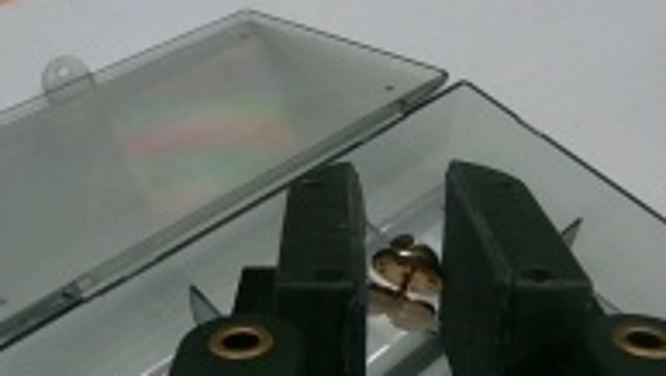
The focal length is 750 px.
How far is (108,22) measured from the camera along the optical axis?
1.152 ft

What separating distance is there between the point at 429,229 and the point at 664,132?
0.130m

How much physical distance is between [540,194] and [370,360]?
8.5 centimetres

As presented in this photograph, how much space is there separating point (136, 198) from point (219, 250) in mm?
64

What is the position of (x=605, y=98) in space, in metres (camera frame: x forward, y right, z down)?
(0.346, 0.125, -0.040)

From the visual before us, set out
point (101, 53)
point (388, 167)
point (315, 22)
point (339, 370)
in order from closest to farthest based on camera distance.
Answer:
1. point (339, 370)
2. point (388, 167)
3. point (101, 53)
4. point (315, 22)

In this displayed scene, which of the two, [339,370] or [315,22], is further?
[315,22]

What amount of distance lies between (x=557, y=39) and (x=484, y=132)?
0.433ft

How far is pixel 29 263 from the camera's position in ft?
0.822

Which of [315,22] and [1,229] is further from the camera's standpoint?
[315,22]

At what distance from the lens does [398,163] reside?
0.898 feet

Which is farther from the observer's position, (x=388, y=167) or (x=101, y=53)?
(x=101, y=53)

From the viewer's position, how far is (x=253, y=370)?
68 mm

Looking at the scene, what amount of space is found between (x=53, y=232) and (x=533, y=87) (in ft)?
0.710

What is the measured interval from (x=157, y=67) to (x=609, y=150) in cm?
19.7

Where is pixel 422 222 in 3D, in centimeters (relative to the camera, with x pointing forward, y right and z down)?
(28.0, 3.4, 1.3)

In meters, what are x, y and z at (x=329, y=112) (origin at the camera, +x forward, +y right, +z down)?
(0.312, -0.001, -0.030)

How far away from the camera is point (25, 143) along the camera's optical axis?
0.951 feet

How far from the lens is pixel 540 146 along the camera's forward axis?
0.829 feet

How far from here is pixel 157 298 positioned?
217mm

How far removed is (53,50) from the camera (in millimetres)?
334

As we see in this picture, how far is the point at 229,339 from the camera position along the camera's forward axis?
2.88 inches

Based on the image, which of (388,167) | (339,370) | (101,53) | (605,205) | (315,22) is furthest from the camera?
(315,22)
